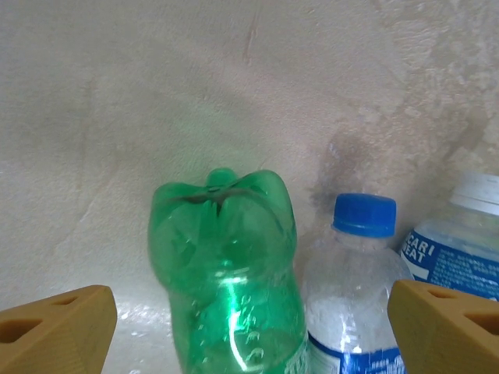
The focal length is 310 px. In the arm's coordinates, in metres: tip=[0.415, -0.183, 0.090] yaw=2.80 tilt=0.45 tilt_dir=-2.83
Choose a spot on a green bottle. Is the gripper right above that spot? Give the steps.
Green bottle: pixel (227, 264)
Where the gripper would land: (233, 273)
Gap right in the picture ≈ -0.002 m
Gap up in the picture ≈ 0.002 m
Picture right, in the arm's axes = (cos(yaw), sin(yaw)) = (cos(2.80), sin(2.80)) = (-0.942, 0.335)
Picture up, in the arm's axes = (-sin(yaw), cos(yaw)) = (-0.335, -0.942)
Move = gap right × picture right + gap up × picture up = -0.002 × (-0.942, 0.335) + 0.002 × (-0.335, -0.942) = (0.001, -0.003) m
New position = tip + move = (0.415, -0.183) + (0.001, -0.003) = (0.416, -0.186) m
Length of the move = √(0.001² + (-0.003)²) = 0.003 m
Lined up (within 0.02 m)? 0.003 < 0.02, so yes
